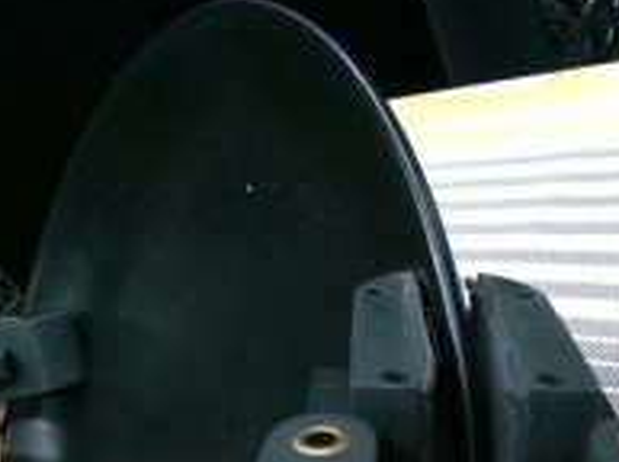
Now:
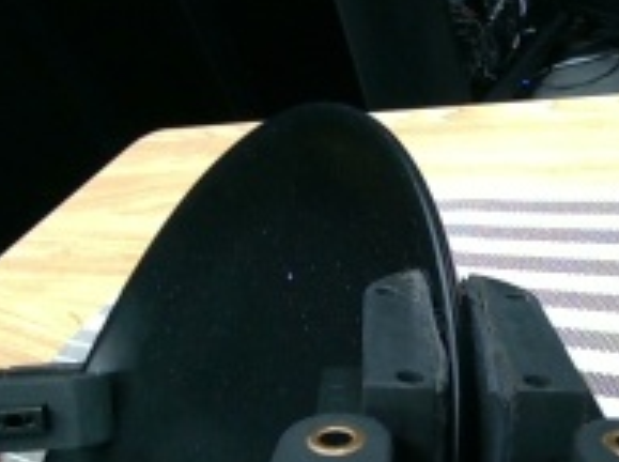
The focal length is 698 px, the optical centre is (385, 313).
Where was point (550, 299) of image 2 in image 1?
out of view
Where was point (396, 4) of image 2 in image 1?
[487, 4]
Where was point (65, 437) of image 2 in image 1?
moved
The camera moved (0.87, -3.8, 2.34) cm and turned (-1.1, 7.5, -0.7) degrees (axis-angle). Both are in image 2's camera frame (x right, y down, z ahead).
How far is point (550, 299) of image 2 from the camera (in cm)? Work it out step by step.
Same point in image 1: out of view, so can't triangulate
Depth ≈ 31.2 cm
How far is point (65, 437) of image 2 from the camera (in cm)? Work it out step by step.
Same point in image 1: it moved, so can't triangulate
Depth ≈ 22.0 cm
